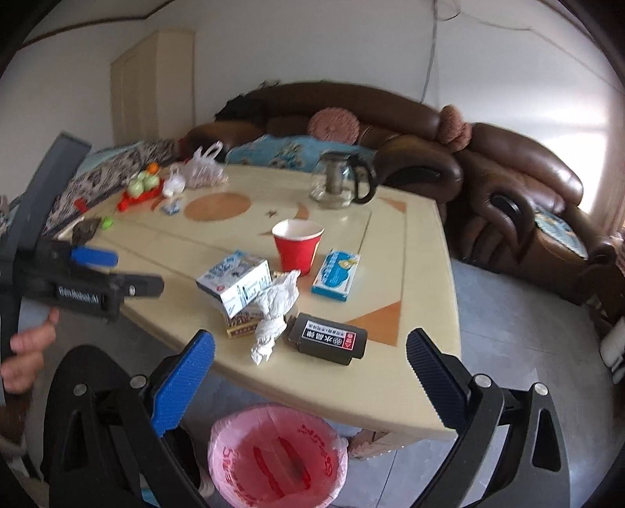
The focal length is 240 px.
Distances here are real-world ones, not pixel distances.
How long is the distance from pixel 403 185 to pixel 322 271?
95.6 centimetres

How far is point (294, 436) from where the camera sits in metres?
0.50

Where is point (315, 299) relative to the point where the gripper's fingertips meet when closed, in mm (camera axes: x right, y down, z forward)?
(8, 21, 263)

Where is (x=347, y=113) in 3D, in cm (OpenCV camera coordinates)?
(27.2, -107.1, 145.4)

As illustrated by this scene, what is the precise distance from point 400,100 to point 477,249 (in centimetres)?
118.6

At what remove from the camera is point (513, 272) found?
1.12 meters

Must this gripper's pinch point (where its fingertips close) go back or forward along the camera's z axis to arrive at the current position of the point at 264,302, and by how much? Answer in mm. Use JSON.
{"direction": "forward", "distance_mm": 176}

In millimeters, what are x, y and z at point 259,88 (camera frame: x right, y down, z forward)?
(-448, -1599, 1723)

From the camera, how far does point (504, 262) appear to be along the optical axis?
1117mm

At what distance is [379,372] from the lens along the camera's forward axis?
290mm

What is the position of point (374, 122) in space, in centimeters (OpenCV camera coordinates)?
(47.4, -103.6, 149.5)

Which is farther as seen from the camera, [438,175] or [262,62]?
[262,62]

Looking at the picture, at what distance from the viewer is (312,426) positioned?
417mm

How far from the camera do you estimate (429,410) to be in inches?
9.46

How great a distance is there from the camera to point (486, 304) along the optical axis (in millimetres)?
1004

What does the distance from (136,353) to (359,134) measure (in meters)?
1.82

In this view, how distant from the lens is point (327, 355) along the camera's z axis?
293mm

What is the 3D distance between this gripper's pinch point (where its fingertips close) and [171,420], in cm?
8.6

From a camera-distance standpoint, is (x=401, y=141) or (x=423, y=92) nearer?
(x=401, y=141)

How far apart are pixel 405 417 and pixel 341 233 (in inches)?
16.28

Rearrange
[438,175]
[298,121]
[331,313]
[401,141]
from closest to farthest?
[331,313]
[438,175]
[401,141]
[298,121]

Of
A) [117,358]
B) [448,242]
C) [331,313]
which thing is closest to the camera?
[331,313]

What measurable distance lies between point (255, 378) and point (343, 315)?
16.6 cm

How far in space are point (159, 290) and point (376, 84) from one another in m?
2.13

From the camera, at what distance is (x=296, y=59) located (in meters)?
1.57

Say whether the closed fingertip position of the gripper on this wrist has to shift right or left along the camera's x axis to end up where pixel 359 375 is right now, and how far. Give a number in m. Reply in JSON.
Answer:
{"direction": "right", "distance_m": 0.065}

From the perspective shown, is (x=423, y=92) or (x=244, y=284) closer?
(x=244, y=284)
